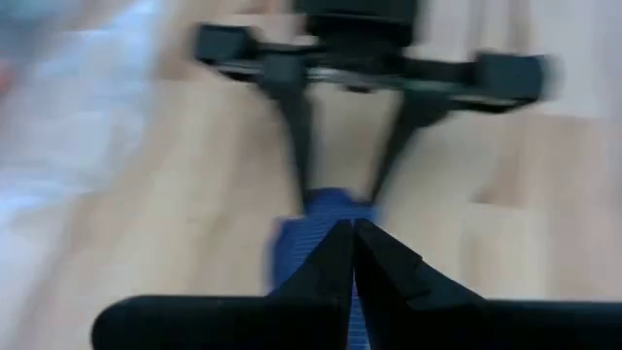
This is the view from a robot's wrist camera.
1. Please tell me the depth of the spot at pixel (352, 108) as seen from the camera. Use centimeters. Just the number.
24.3
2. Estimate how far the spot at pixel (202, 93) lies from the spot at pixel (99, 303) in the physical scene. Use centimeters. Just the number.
17.3
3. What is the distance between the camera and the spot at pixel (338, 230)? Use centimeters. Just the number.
9.2
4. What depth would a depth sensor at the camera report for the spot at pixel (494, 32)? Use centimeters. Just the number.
25.4
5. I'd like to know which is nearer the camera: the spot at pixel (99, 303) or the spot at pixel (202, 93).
spot at pixel (99, 303)
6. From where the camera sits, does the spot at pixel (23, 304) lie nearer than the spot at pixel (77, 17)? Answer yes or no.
yes
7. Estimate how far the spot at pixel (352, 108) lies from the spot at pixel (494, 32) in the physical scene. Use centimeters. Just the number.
13.4
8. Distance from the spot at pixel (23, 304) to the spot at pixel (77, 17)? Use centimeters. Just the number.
29.0
